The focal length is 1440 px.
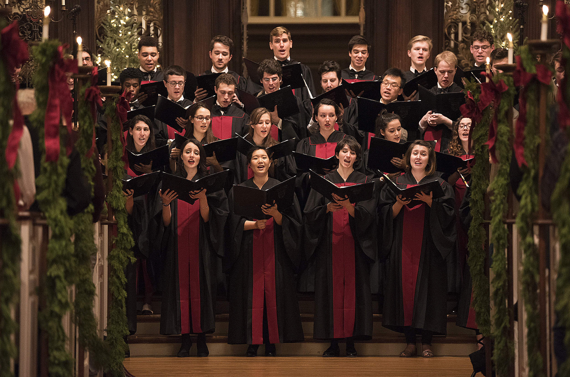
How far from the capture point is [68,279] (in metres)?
6.02

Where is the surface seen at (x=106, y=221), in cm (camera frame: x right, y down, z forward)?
(-102, 19, 818)

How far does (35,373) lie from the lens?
584cm

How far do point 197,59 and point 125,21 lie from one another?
40.8 inches

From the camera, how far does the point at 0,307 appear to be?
16.0ft

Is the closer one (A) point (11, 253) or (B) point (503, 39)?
(A) point (11, 253)

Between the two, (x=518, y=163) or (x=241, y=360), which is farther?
(x=241, y=360)

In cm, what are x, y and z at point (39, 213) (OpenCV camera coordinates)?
(-99, 10, 580)

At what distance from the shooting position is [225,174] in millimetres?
10445

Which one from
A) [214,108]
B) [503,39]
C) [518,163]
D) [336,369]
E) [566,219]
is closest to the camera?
[566,219]

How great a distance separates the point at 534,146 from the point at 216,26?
43.8 ft

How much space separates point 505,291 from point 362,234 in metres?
3.89

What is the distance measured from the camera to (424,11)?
727 inches

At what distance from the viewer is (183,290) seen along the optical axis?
430 inches

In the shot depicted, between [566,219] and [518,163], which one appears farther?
[518,163]

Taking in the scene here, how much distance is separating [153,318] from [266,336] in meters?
1.01

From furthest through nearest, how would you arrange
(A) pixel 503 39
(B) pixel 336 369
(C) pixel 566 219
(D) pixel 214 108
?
(A) pixel 503 39
(D) pixel 214 108
(B) pixel 336 369
(C) pixel 566 219

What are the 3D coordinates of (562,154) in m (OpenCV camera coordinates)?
(1.03, -0.13, 5.33)

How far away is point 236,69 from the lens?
1909 cm

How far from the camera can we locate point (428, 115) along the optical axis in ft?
40.3

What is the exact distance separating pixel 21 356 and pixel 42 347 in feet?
0.82

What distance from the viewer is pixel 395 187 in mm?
10117

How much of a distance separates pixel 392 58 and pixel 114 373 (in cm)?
1070
